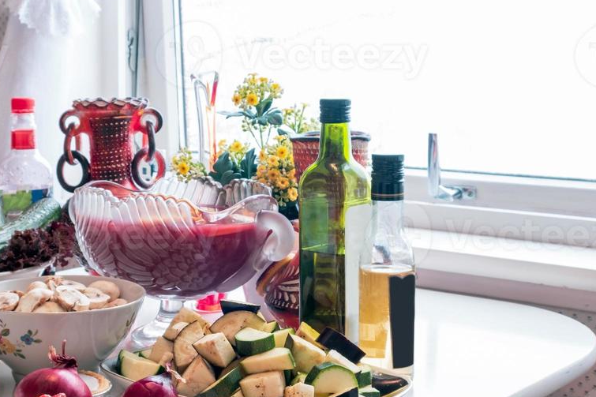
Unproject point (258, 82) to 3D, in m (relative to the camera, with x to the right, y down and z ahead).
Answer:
(-0.05, -0.16, 1.37)

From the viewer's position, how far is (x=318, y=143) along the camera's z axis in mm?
1170

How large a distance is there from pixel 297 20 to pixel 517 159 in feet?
1.62

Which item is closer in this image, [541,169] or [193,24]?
[541,169]

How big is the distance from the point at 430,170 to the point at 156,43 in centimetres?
73

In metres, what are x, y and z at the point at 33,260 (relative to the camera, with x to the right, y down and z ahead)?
(-0.32, 0.07, 1.20)

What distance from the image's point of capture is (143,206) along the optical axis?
42.9 inches

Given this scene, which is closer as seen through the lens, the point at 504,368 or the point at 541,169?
the point at 504,368

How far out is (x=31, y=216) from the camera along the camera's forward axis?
1.29 m

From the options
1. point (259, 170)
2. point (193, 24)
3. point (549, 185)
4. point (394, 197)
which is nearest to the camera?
point (394, 197)

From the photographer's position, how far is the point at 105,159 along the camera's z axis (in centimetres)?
135

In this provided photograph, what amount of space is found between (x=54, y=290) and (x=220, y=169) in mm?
399

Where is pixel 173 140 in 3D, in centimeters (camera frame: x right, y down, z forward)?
(-26, -12, 205)

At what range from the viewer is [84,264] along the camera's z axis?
1288mm

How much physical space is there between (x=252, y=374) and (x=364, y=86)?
0.94m

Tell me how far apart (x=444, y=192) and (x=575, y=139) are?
0.21 meters

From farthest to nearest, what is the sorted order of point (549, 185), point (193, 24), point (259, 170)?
point (193, 24), point (549, 185), point (259, 170)

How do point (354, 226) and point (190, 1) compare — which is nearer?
point (354, 226)

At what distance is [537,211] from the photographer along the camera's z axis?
5.21ft

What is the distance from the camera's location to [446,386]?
1.01 meters

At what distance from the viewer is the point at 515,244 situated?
157 centimetres

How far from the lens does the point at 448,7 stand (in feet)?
5.40

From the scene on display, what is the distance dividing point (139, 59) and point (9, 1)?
30cm
